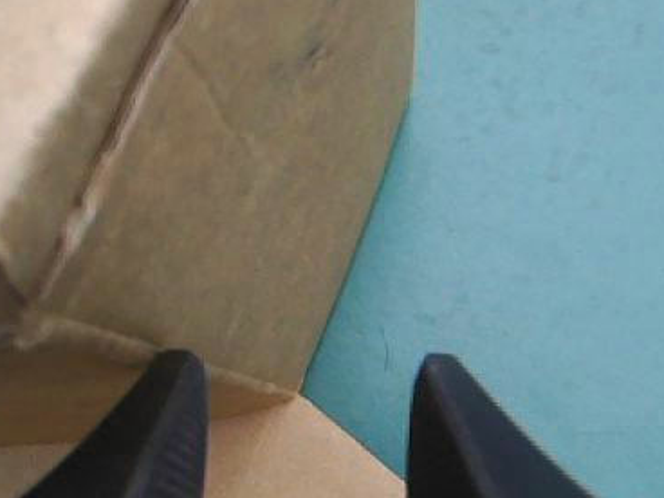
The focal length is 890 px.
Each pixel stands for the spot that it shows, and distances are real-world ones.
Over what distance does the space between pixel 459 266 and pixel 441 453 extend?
6.65 inches

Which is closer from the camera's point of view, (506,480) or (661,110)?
(506,480)

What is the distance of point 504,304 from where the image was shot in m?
0.265

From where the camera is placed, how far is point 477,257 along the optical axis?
268mm

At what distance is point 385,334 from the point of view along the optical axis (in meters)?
0.263

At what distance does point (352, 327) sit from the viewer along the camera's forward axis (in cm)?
26.5

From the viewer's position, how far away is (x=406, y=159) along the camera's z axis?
10.82 inches

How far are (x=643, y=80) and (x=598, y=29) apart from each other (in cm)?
2.1

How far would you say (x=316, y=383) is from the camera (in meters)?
0.261

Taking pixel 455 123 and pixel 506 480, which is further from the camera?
pixel 455 123

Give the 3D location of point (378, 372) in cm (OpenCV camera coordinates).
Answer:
(1.3, 3.5, 26.1)

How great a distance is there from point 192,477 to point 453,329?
16.1 cm

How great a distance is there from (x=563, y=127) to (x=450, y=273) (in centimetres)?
5.8

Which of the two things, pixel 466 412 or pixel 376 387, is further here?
pixel 376 387

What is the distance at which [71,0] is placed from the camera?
0.075 m

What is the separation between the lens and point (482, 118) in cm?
27.8

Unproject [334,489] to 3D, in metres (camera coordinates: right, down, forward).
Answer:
(0.001, 0.066, 0.253)

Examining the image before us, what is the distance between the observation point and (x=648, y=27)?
28.3cm

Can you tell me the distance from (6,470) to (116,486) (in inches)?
7.35

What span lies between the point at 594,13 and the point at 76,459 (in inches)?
9.55

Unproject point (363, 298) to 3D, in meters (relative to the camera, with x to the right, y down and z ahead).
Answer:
(0.009, 0.015, 0.266)
